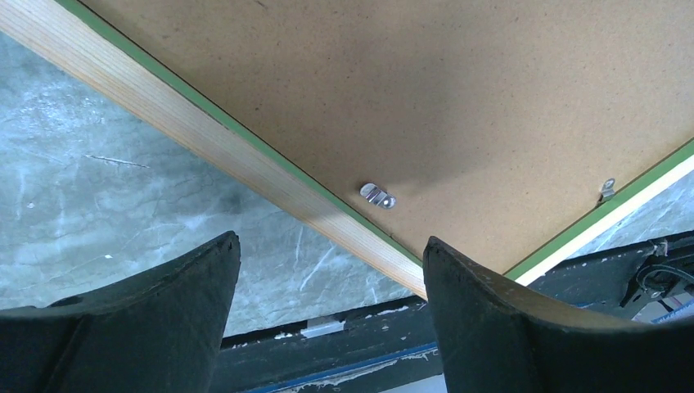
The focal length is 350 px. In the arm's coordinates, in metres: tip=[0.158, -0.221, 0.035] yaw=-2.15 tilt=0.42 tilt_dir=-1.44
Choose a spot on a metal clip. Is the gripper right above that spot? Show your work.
Metal clip: pixel (371, 192)
Going straight down, the gripper lands at: (324, 223)
Error right in the image ≈ 0.025 m
Error up in the image ≈ 0.008 m
Image right, in the arm's axes = (cos(yaw), sin(yaw)) = (cos(-2.15), sin(-2.15)) = (-0.547, -0.837)
Image up, in the arm's axes = (-sin(yaw), cos(yaw)) = (0.837, -0.547)
Move = error right * image right + error up * image up = 0.025 * (-0.547, -0.837) + 0.008 * (0.837, -0.547) = (-0.007, -0.025) m
Goal = tip + move = (0.158, -0.221) + (-0.007, -0.025) = (0.151, -0.246) m
Length of the move = sqrt((-0.007)^2 + (-0.025)^2) = 0.026 m
Lined up (within 0.02 m)? 0.026 >= 0.02, so no
